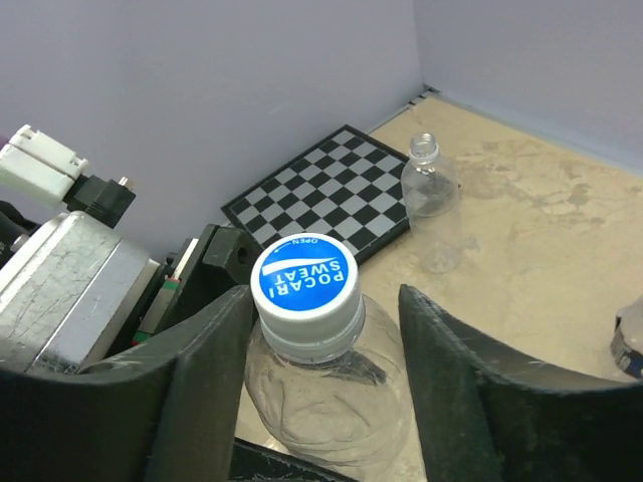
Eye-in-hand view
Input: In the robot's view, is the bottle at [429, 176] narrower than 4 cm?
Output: no
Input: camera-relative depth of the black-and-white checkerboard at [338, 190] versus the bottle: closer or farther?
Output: farther
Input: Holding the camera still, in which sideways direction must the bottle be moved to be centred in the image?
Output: left
